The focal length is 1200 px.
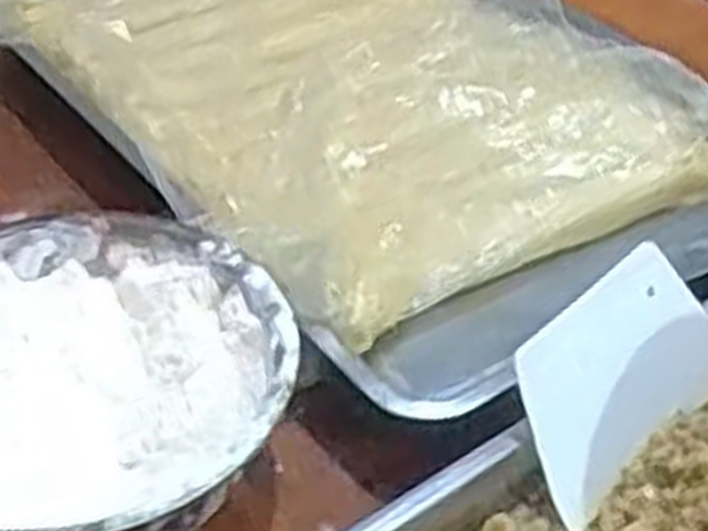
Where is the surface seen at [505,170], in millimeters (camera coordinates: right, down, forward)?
(103, -65, 808)

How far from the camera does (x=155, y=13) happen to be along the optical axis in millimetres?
999

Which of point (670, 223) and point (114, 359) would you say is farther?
point (670, 223)

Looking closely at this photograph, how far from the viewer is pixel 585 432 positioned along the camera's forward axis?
0.620 m

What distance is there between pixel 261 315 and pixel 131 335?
8.7cm

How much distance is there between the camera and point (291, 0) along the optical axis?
0.989 m

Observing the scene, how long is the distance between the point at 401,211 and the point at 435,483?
0.727ft

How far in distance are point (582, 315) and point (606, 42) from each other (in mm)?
356

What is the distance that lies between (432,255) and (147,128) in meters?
0.232

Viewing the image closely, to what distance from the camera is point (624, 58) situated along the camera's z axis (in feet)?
2.886

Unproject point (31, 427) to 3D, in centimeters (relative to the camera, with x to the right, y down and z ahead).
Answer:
(-16.7, 8.4, 63.4)

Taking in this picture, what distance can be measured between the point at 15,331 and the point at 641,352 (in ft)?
1.115

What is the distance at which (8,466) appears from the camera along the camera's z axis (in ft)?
2.041

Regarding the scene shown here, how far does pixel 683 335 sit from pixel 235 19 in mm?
501

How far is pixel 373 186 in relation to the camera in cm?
77.0

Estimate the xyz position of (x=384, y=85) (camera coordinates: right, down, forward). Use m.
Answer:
(0.023, -0.135, 0.898)

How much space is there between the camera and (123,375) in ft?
2.177

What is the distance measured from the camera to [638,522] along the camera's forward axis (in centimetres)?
59.5

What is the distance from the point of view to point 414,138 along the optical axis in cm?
82.6

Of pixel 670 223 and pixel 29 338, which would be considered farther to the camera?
pixel 670 223
